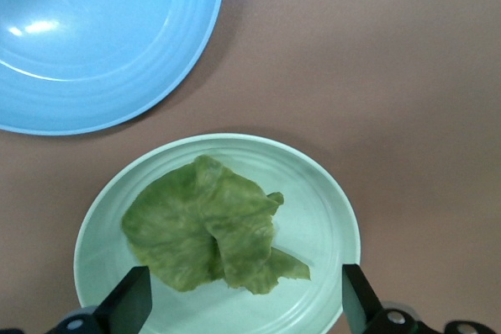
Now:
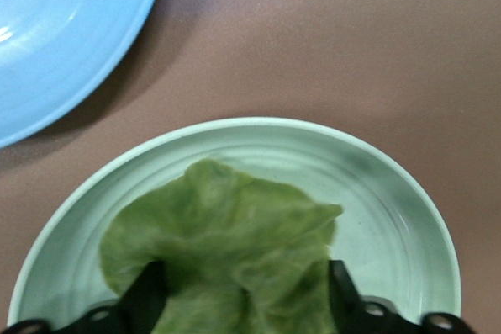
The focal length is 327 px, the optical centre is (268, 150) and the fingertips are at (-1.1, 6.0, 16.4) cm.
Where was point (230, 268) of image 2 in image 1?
[206, 224]
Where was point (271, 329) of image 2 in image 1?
[227, 263]
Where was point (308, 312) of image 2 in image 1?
[254, 257]
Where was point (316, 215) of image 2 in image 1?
[266, 204]
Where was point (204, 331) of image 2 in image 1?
[186, 265]
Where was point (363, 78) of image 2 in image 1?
[321, 115]
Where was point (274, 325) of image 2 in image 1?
[230, 261]
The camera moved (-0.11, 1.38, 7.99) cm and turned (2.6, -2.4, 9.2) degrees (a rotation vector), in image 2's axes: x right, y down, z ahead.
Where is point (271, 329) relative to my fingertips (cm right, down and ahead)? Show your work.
Match in image 1: (227, 263)
Lens distortion: small
With the camera's turn undone = (227, 263) rotated by (-2.6, 2.4, -9.2) degrees = (260, 284)
Disparity in y = 284 − 329 = -45 px
Pixels from centre = 284 − 150 = 134 px
Depth = (focal length × move down − pixels from centre × move ahead) ÷ disparity = (327 × 1.38 − 134 × 7.99) ÷ (-45) = (451.26 − 1070.66) ÷ (-45) = -619.4 ÷ (-45) = 13.8 cm
Right of the camera = (x − centre x) × depth ÷ focal length = (271 − 268) × 13.8 ÷ 327 = 0.1 cm
Down from the camera = (y − centre y) × depth ÷ focal length = (329 − 150) × 13.8 ÷ 327 = 7.6 cm
Offset = (right, down, depth) − fingertips = (0.1, 7.6, 13.8) − (-1.1, 6.0, 16.4) = (1.2, 1.6, -2.6) cm
If I closed now, would that point be between the fingertips? maybe
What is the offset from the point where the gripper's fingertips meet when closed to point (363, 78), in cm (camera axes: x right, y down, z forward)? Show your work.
Match in image 1: (321, 115)
Lens distortion: small
With the camera's turn undone = (321, 115) rotated by (-2.6, 2.4, -9.2) degrees = (330, 121)
Disparity in y = 121 − 78 = 43 px
Pixels from centre = 121 − 150 = -29 px
Depth = (focal length × move down − pixels from centre × move ahead) ÷ disparity = (327 × 1.38 − (-29) × 7.99) ÷ 43 = (451.26 − (-231.71)) ÷ 43 = 682.97 ÷ 43 = 15.9 cm
Right of the camera = (x − centre x) × depth ÷ focal length = (363 − 268) × 15.9 ÷ 327 = 4.6 cm
Down from the camera = (y − centre y) × depth ÷ focal length = (78 − 150) × 15.9 ÷ 327 = -3.5 cm
Offset = (right, down, depth) − fingertips = (4.6, -3.5, 15.9) − (-1.1, 6.0, 16.4) = (5.7, -9.5, -0.5) cm
If I closed now, would that point be between the fingertips? no
